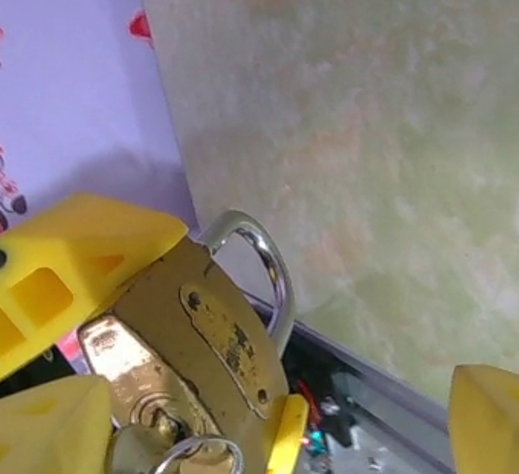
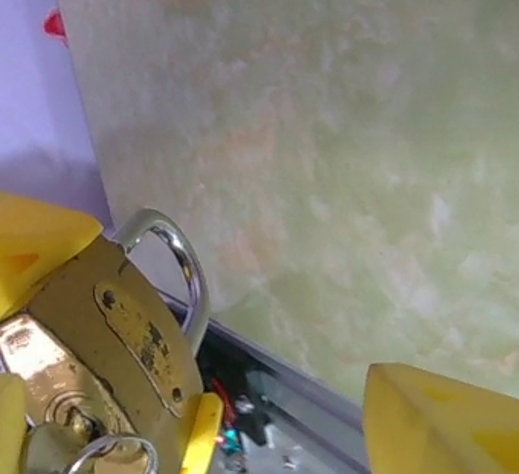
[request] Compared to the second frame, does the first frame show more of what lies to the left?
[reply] Yes
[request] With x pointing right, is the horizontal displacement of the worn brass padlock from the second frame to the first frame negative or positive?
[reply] Positive
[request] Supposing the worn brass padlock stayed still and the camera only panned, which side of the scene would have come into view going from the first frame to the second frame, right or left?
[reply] Right
